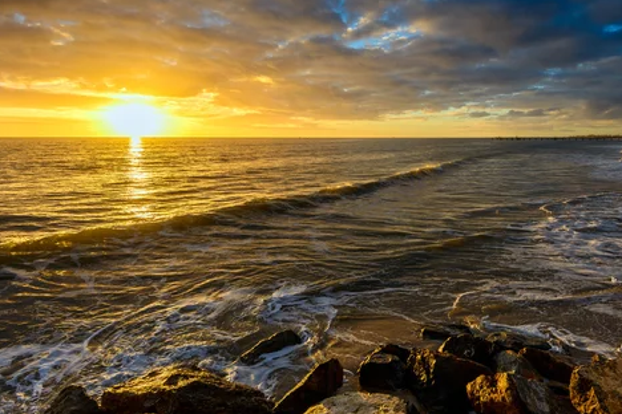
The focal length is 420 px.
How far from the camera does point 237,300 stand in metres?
10.5

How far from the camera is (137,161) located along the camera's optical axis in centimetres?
7231

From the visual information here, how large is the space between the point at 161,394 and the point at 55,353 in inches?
161

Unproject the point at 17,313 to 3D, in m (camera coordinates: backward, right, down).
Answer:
(-10.34, -6.80, 2.49)

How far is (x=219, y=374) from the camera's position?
7.03 metres

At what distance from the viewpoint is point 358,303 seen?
9.99 m

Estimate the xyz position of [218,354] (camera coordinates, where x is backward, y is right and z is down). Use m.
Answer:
(-7.73, -1.64, 2.67)

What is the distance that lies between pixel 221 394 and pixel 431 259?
938cm

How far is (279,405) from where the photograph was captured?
5633 millimetres

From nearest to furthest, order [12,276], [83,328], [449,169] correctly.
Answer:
1. [83,328]
2. [12,276]
3. [449,169]

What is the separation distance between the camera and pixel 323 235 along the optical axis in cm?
1745

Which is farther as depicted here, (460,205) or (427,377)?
(460,205)

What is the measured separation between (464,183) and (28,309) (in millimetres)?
31663

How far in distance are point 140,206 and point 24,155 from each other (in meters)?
72.4

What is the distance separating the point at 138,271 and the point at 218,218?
25.2ft

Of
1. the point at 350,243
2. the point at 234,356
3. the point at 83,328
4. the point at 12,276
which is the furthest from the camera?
the point at 350,243

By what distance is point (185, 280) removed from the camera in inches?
483

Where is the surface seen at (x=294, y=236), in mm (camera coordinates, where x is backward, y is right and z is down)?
(-17469, -650, 1240)

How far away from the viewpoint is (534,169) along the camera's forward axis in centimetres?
4876

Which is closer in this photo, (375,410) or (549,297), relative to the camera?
(375,410)

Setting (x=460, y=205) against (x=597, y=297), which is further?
(x=460, y=205)

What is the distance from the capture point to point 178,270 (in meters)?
13.4

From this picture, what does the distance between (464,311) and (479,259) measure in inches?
179
